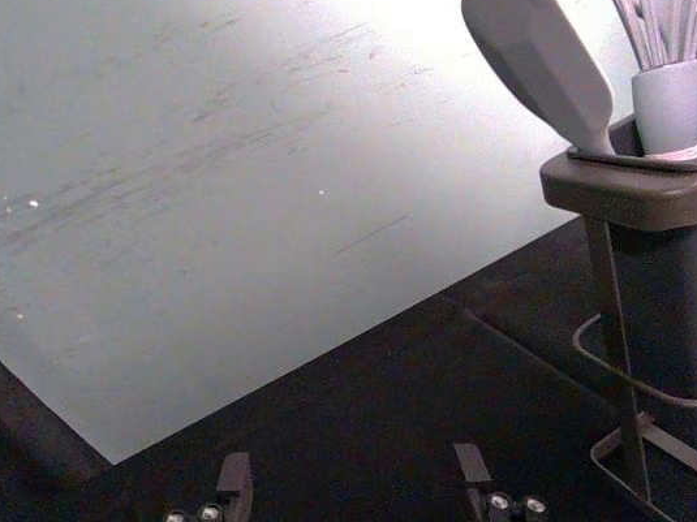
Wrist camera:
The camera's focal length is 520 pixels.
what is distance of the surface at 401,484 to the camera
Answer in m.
0.283

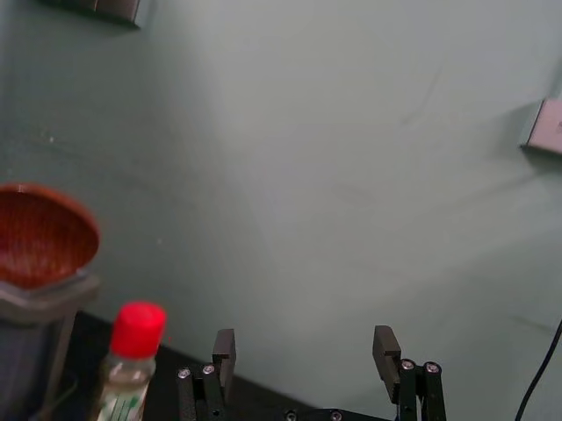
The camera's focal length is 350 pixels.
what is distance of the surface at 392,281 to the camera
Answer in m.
0.714

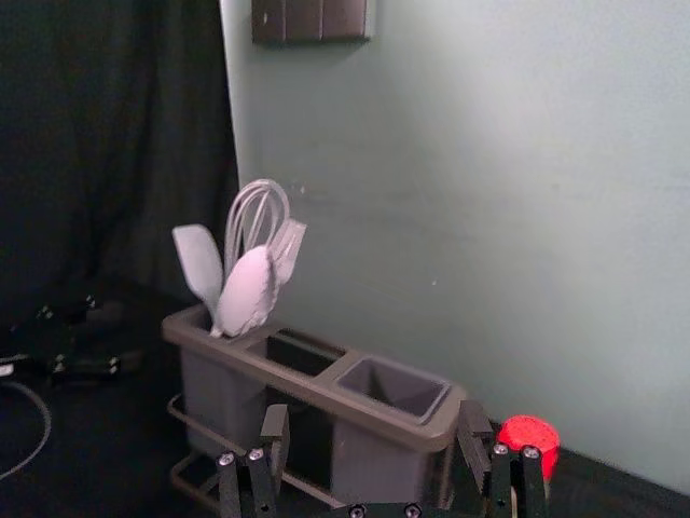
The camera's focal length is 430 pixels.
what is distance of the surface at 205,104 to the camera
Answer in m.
0.895

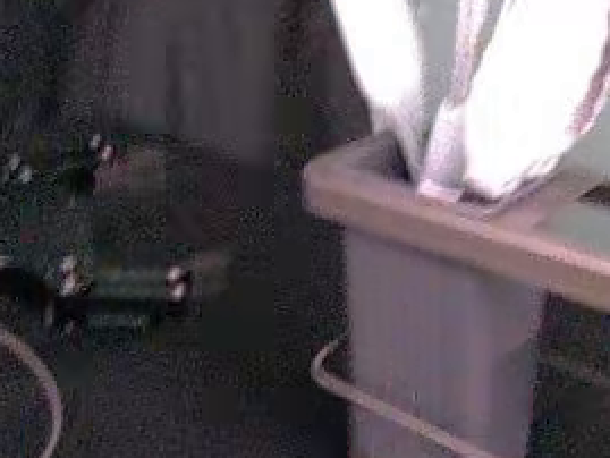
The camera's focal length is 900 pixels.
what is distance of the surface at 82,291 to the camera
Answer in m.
0.366

